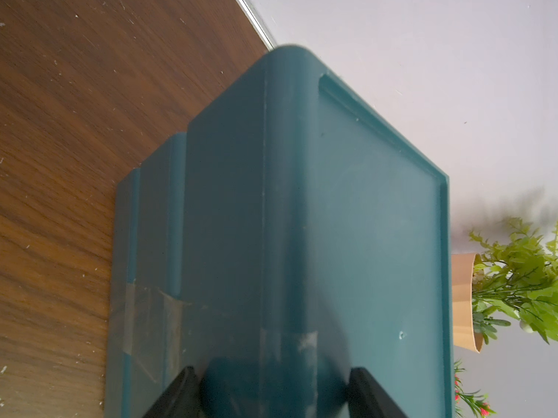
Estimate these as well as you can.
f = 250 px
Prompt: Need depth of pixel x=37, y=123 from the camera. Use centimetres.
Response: 20.2 centimetres

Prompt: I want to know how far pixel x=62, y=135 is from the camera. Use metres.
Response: 0.212 metres

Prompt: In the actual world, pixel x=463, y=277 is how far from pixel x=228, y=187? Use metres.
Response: 0.539 metres

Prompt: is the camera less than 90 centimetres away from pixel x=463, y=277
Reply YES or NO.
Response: YES

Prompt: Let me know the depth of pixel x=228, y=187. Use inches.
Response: 3.9 inches

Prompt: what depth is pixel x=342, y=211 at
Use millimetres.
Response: 107 millimetres

